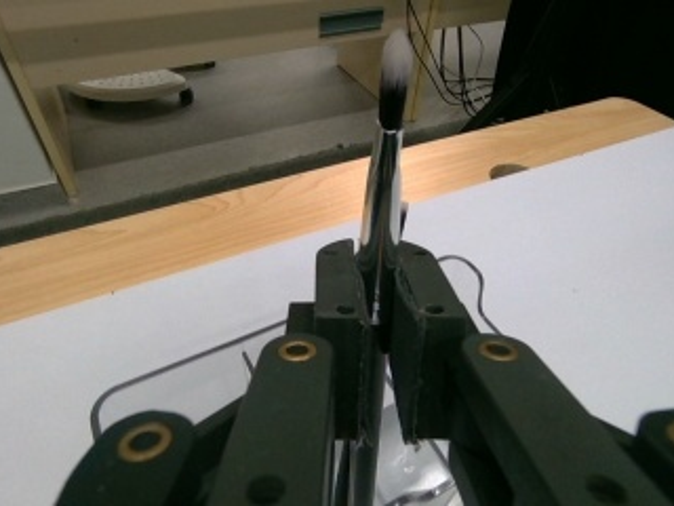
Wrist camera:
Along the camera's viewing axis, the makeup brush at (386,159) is 3.5 inches out.
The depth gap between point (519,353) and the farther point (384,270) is 0.9 inches.
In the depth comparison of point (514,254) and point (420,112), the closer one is point (514,254).
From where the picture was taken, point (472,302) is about 11.3 inches away.
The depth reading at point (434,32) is 63.4 inches.
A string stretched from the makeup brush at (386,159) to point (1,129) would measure 52.1 inches.
